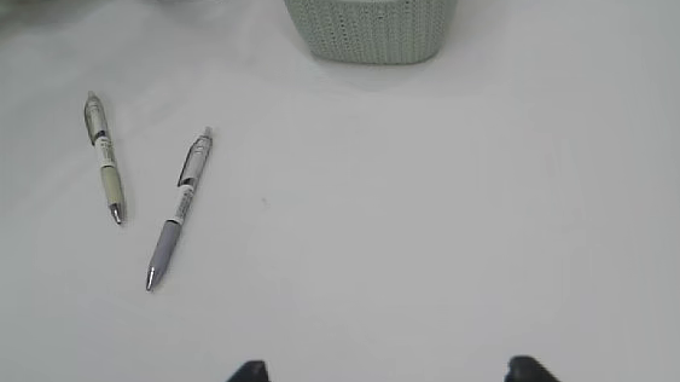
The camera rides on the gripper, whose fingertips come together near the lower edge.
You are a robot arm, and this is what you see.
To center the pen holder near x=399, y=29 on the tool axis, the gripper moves 2.1 centimetres to the right and 3.8 centimetres up.
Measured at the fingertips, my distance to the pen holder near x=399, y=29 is 41.2 centimetres.
